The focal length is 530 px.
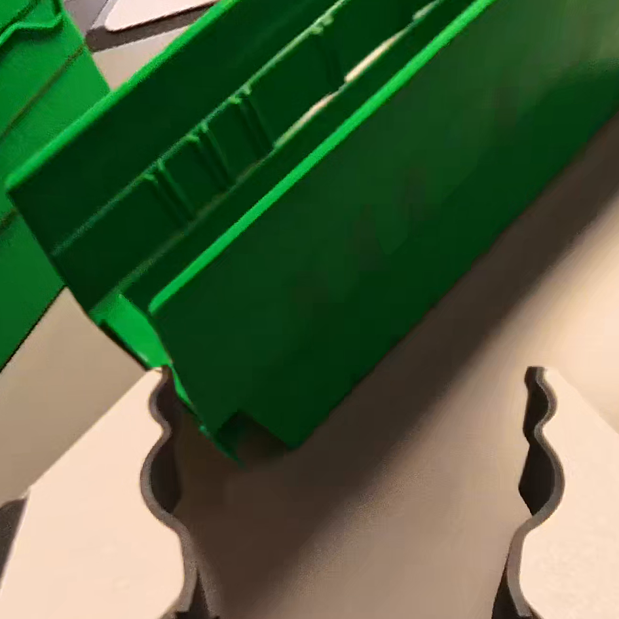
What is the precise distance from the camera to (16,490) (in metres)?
0.251

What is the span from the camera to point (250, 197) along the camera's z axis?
0.235m

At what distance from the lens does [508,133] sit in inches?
7.78

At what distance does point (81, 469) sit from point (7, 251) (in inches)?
9.86

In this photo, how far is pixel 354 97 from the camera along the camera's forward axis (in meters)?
0.246

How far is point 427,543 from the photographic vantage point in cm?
16.7

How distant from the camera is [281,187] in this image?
0.140m

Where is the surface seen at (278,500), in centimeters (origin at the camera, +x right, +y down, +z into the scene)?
(-1.2, 7.6, 19.7)

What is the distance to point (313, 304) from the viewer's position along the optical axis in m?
0.168

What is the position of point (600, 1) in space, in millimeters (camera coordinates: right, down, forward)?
(99, -101, 194)

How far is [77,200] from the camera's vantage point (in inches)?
8.12

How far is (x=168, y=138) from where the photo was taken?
0.214 metres

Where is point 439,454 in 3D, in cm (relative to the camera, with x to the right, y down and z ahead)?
(4.8, 5.4, 18.5)
